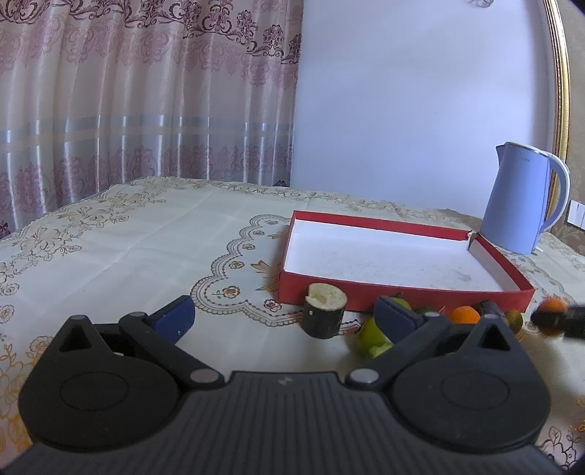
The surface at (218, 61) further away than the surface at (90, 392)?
Yes

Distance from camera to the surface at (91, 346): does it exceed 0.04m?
Yes

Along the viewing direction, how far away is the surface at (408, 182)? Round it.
Around 1.11m

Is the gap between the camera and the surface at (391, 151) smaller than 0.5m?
No

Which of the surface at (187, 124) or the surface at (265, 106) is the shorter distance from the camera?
The surface at (187, 124)

